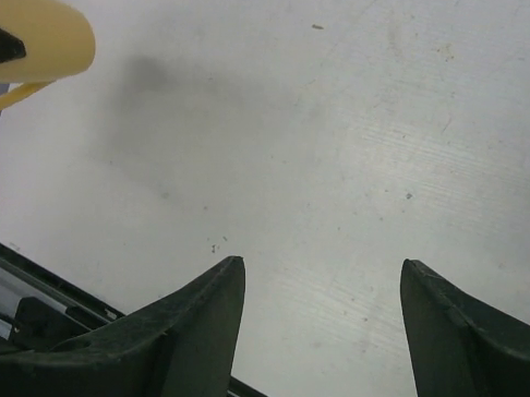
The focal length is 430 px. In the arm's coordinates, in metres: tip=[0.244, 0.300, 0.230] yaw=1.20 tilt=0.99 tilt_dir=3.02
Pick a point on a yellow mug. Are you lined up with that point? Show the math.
Yellow mug: at (38, 39)
Spot straight below the gripper: (418, 255)
Gap right in the picture ≈ -0.280 m
Gap up in the picture ≈ 0.170 m
Picture right, in the arm's axes = (cos(yaw), sin(yaw)) = (cos(1.20), sin(1.20)) = (0.362, 0.932)
Picture up, in the arm's axes = (-sin(yaw), cos(yaw)) = (-0.932, 0.362)
Move = gap right × picture right + gap up × picture up = -0.280 × (0.362, 0.932) + 0.170 × (-0.932, 0.362) = (-0.260, -0.199) m
Goal = tip + move = (0.244, 0.300) + (-0.260, -0.199) = (-0.016, 0.101) m
Length of the move = √((-0.260)² + (-0.199)²) = 0.327 m
Lined up (within 0.02 m)? 0.327 ≥ 0.02, so no
